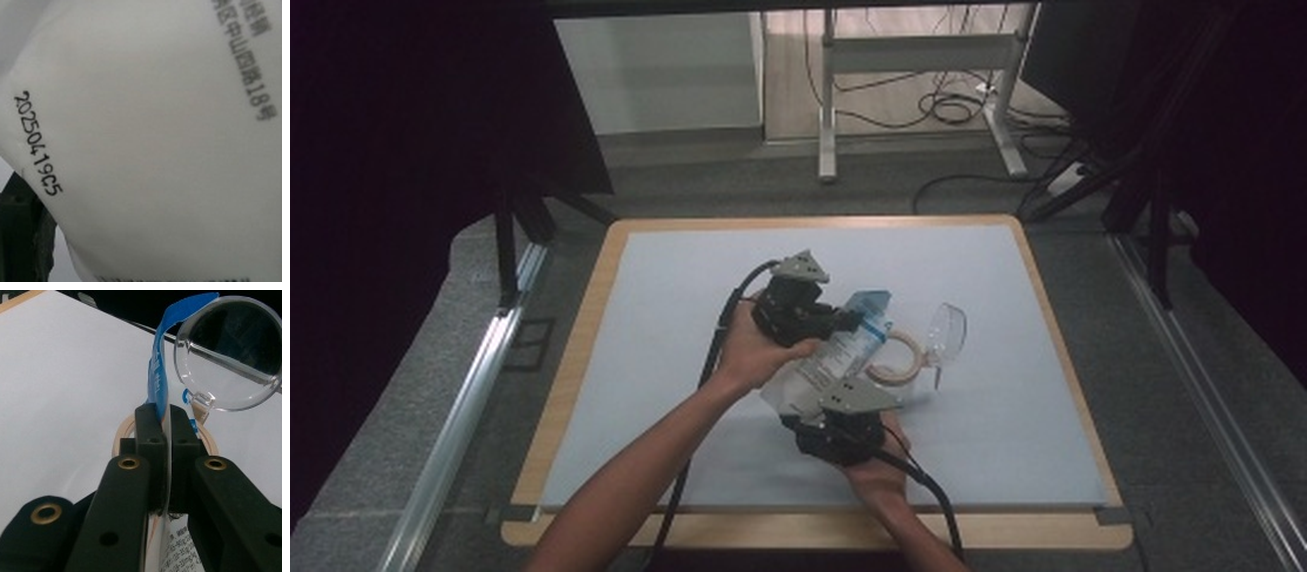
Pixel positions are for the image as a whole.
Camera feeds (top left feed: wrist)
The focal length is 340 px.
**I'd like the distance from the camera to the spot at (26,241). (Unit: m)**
0.074

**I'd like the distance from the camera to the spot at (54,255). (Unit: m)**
0.155

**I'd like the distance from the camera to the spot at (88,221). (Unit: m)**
0.070

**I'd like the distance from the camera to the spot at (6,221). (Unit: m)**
0.073

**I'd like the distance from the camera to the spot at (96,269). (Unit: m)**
0.076

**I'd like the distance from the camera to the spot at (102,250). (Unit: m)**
0.072

